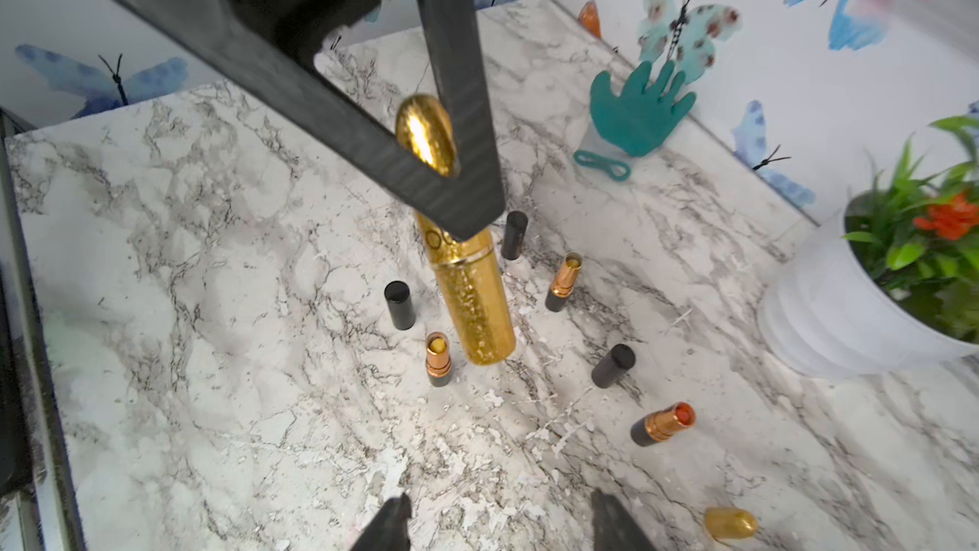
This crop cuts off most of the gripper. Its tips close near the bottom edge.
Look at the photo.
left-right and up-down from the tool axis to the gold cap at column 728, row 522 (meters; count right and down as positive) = (0.165, 0.155)
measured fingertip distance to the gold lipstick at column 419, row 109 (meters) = 0.093
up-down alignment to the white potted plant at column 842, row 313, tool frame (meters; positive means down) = 0.039
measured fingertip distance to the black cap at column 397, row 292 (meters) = 0.222
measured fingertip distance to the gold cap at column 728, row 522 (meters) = 0.252
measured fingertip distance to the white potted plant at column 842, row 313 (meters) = 0.318
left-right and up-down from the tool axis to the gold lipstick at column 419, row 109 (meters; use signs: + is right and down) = (-0.016, -0.087)
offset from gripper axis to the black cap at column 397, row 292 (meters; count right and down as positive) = (-0.076, 0.034)
